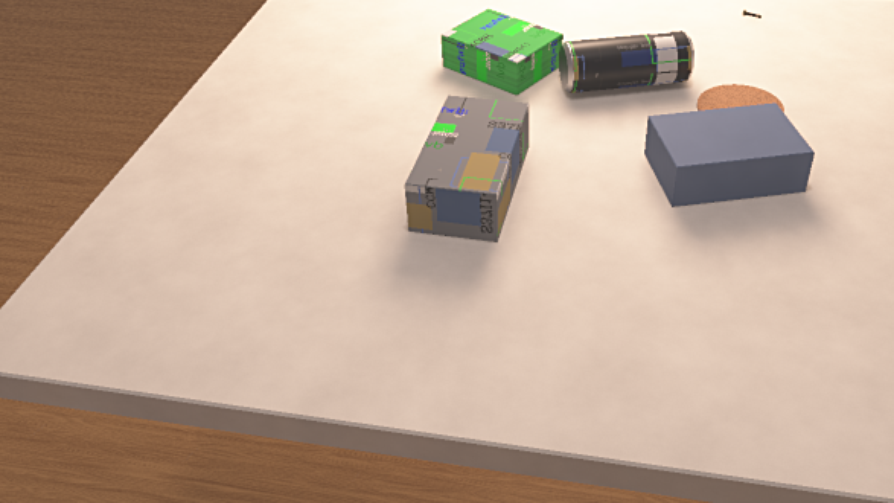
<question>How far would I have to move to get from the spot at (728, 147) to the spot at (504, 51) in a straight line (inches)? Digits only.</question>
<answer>10.8</answer>
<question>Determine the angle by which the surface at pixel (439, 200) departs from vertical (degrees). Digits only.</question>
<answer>0</answer>
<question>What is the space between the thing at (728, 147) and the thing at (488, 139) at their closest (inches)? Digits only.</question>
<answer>4.3</answer>
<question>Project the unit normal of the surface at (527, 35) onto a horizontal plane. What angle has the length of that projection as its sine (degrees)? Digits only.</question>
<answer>0</answer>
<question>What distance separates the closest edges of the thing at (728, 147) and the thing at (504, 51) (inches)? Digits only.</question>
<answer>6.4</answer>
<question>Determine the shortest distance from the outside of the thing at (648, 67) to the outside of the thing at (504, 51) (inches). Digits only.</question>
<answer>0.5</answer>
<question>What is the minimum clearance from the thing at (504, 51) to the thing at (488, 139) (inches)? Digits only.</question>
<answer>3.7</answer>
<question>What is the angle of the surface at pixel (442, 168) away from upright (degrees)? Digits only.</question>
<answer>90</answer>
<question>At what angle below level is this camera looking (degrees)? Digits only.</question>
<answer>40</answer>
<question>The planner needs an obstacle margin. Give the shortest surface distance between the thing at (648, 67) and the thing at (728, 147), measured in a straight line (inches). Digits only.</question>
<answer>4.2</answer>
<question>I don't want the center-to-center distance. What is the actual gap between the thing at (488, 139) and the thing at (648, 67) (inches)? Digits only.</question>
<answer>3.8</answer>
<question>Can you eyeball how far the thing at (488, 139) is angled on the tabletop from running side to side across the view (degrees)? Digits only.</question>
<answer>76</answer>
